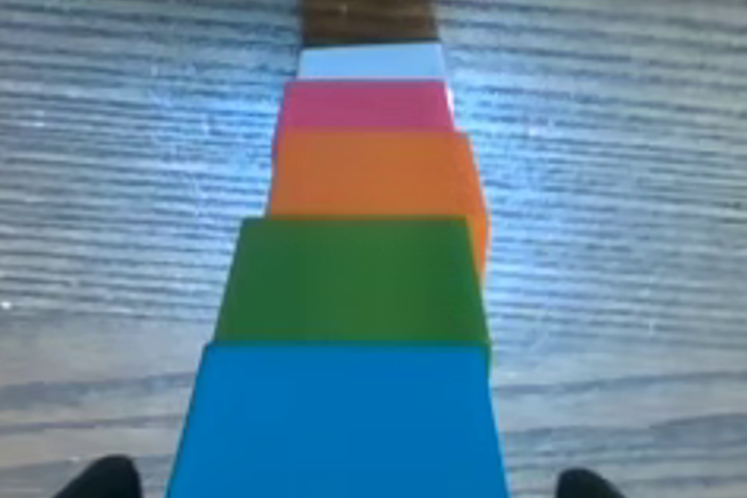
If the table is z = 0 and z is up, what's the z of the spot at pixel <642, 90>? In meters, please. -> approximately 0.00 meters
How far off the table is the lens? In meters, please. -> approximately 0.18 meters
